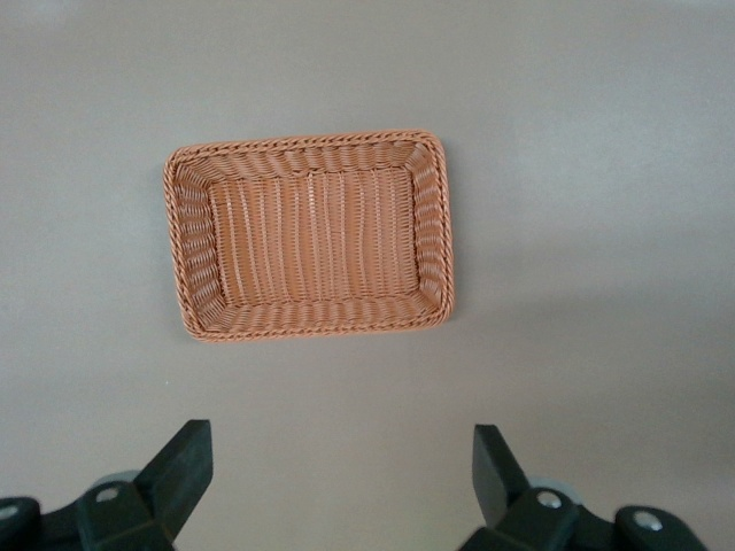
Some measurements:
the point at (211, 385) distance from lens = 0.633 m
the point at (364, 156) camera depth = 0.569 m
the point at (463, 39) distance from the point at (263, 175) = 0.319 m
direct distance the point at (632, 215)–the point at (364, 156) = 0.378 m
